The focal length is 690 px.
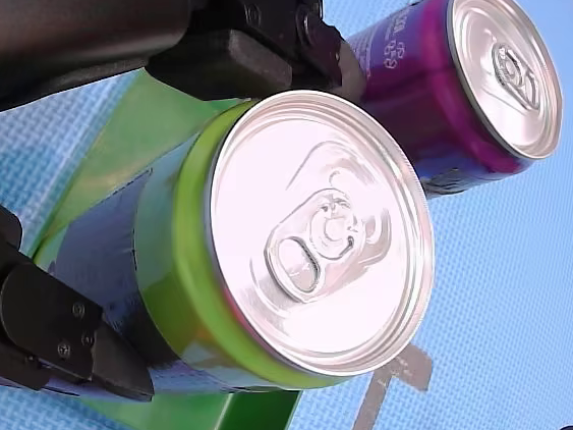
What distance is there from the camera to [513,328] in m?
0.375

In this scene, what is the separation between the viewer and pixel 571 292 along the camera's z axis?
0.422m

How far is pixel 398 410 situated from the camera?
12.29 inches

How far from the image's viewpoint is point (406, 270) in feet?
0.445

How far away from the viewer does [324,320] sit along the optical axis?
121 mm

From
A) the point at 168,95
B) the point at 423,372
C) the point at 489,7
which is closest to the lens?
the point at 489,7

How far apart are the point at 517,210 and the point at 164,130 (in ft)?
0.761

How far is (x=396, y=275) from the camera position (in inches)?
5.26

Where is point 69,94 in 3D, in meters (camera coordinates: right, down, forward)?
(-0.083, -0.047, 0.251)

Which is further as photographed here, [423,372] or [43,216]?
[423,372]

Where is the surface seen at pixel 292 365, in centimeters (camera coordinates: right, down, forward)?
(0.1, 2.6, 11.6)

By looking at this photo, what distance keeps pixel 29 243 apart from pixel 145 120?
69 mm

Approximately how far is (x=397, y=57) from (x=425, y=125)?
19 millimetres

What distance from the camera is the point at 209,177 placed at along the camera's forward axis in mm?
110

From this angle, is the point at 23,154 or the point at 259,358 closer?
the point at 259,358

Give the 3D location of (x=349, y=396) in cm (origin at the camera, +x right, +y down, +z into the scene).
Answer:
(2.9, 8.1, 29.8)

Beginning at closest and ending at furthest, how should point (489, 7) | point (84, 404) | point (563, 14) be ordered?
point (489, 7) → point (84, 404) → point (563, 14)

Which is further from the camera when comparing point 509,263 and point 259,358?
point 509,263

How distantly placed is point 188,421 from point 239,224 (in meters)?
0.159

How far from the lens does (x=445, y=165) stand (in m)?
0.178

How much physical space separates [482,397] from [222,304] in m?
0.278

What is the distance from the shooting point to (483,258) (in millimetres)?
370

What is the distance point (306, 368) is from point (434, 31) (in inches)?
3.71
